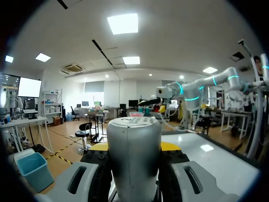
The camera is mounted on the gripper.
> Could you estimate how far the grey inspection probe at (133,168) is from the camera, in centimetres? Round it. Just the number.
6
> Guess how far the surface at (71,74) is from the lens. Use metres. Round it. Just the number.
3.72
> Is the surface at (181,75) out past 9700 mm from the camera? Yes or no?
no
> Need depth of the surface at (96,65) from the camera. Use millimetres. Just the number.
3308
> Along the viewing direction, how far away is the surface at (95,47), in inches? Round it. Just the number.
79
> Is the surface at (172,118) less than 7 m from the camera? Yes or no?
yes
